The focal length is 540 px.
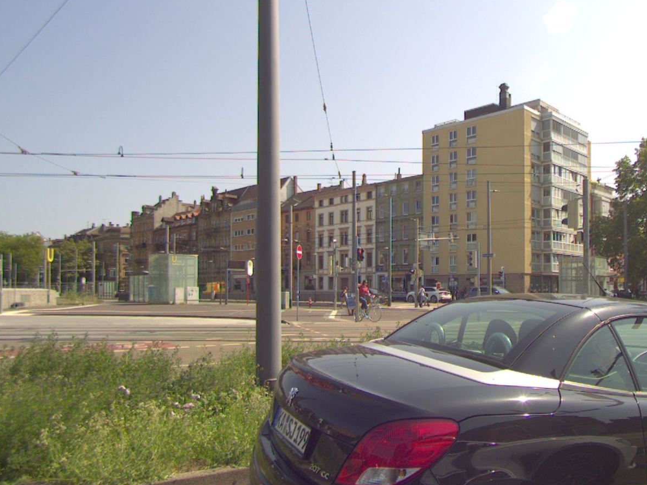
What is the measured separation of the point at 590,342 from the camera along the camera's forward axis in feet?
9.03

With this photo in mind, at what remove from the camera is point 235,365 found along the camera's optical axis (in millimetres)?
7448

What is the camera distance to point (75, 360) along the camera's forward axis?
595 cm

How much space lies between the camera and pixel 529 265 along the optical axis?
63794 mm

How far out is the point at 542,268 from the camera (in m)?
65.3

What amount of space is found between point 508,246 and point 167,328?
53665 mm

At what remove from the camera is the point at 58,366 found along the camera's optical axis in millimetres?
6233

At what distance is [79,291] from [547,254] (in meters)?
52.7

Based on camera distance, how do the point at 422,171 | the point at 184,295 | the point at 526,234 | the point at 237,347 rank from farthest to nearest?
1. the point at 422,171
2. the point at 526,234
3. the point at 184,295
4. the point at 237,347

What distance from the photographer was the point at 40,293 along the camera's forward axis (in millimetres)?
44023

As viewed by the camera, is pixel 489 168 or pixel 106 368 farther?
pixel 489 168

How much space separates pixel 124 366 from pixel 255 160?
2.71 m

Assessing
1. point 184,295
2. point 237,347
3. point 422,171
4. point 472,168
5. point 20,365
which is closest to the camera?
point 20,365

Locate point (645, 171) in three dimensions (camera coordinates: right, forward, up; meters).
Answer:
(37.00, 59.10, 7.98)

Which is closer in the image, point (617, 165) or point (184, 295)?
point (184, 295)

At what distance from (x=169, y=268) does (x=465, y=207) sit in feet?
128

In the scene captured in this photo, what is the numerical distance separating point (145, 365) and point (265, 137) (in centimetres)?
284

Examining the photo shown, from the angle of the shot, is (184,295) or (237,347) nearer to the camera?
(237,347)

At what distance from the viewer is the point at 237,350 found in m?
7.85

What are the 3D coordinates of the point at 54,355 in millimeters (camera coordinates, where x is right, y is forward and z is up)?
(-3017, 6353, -1231)

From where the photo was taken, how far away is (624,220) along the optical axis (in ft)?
196

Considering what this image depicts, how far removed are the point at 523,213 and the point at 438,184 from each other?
13225 millimetres

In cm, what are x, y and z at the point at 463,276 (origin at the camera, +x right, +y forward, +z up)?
(1834, 6897, -429)
